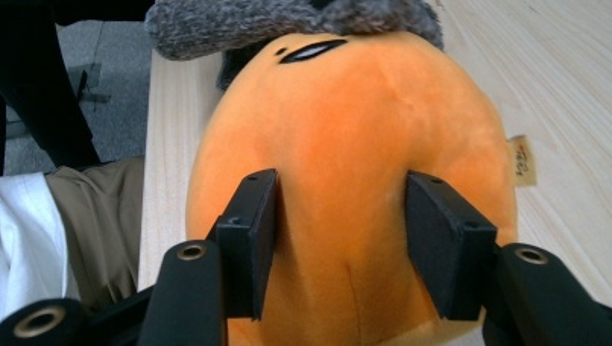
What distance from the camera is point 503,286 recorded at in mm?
61

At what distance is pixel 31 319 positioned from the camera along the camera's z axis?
0.169ft

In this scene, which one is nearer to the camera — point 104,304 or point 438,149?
point 438,149

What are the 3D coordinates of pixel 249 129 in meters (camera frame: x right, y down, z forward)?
(-0.017, -0.013, 0.101)

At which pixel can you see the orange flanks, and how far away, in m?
[343, 178], 0.087 m

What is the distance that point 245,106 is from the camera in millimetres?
107

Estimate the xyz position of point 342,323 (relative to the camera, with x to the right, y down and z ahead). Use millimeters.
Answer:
(10, 42, 91)

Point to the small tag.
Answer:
(521, 161)

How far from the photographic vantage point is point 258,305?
0.234 ft

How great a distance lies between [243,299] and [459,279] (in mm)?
46

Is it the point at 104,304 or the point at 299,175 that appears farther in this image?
the point at 104,304

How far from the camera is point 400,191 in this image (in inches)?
3.62

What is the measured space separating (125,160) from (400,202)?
1.019ft

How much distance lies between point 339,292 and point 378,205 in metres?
0.026

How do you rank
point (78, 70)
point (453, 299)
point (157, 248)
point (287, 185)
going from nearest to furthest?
point (453, 299)
point (287, 185)
point (157, 248)
point (78, 70)

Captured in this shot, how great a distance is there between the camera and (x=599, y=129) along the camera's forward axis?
22.1 cm

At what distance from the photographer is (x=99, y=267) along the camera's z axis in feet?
0.857

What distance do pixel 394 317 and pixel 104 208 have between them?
0.873 ft

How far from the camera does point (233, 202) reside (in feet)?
0.248
